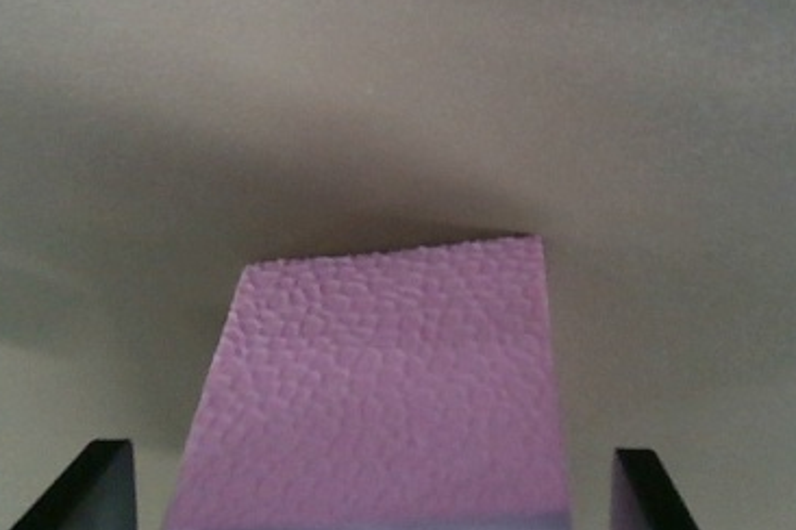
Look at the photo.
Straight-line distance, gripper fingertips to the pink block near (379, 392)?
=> About 40 mm
